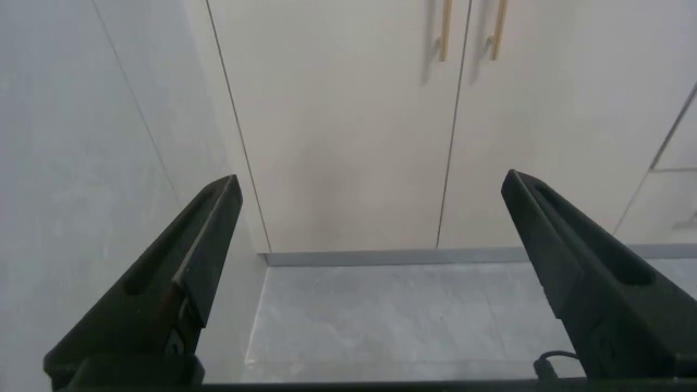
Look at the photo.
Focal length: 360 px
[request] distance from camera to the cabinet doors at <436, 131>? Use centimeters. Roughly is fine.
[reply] 66 cm.
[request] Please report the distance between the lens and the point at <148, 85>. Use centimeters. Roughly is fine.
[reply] 46 cm.
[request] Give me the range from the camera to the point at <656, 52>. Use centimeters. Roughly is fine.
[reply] 57 cm.
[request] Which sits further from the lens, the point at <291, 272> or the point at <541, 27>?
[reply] The point at <291, 272>.
